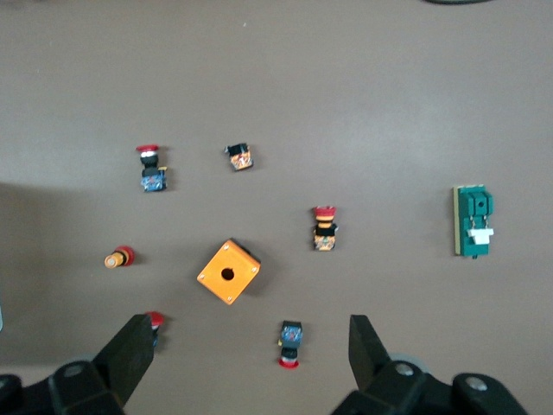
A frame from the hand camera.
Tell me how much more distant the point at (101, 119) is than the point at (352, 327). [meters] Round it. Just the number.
0.44
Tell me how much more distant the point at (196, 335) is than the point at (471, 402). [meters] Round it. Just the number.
0.53
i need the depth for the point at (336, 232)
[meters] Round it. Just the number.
0.60
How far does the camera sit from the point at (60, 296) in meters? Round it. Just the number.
0.62
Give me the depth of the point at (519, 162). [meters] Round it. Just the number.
0.58
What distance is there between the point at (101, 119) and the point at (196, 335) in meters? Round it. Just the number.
0.43
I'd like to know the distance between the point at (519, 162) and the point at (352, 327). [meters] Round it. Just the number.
0.60
